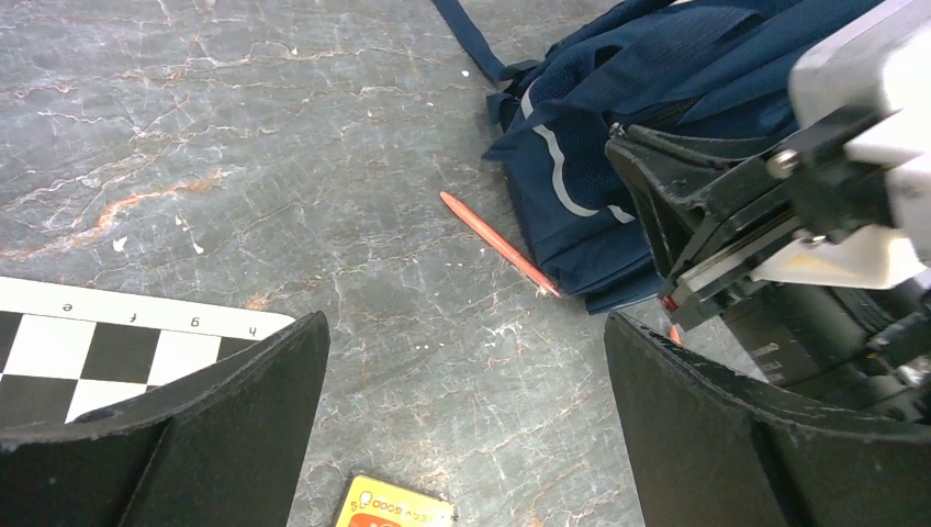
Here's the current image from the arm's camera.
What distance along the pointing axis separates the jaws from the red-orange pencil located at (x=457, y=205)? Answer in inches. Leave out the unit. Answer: 9.0
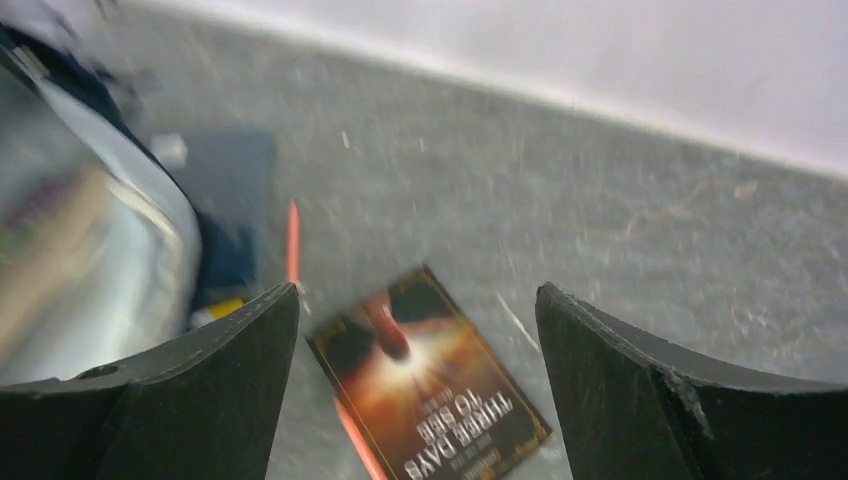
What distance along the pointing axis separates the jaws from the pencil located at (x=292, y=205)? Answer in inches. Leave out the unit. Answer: 10.7
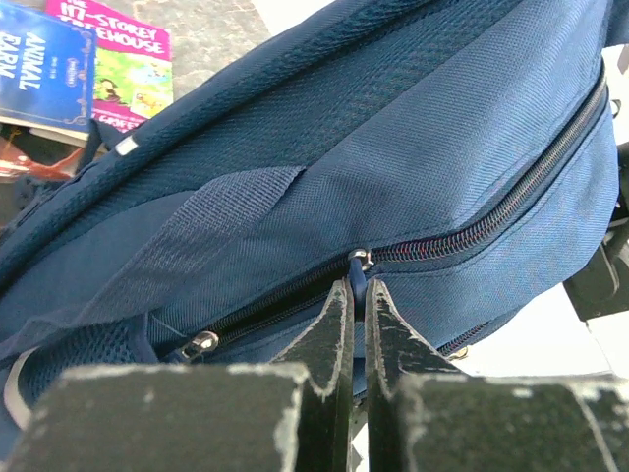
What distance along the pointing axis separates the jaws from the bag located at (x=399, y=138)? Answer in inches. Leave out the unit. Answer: 2.2
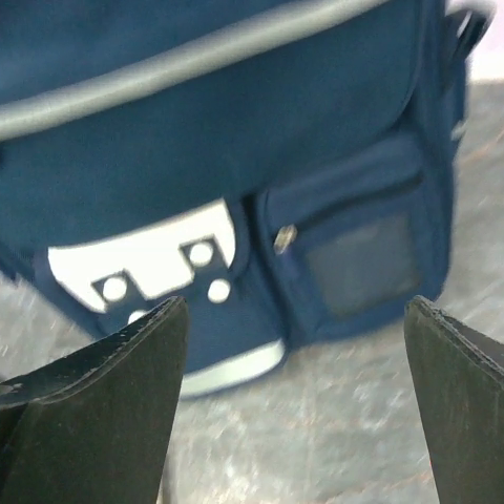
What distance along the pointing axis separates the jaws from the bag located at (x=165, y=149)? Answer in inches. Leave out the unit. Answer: 3.9
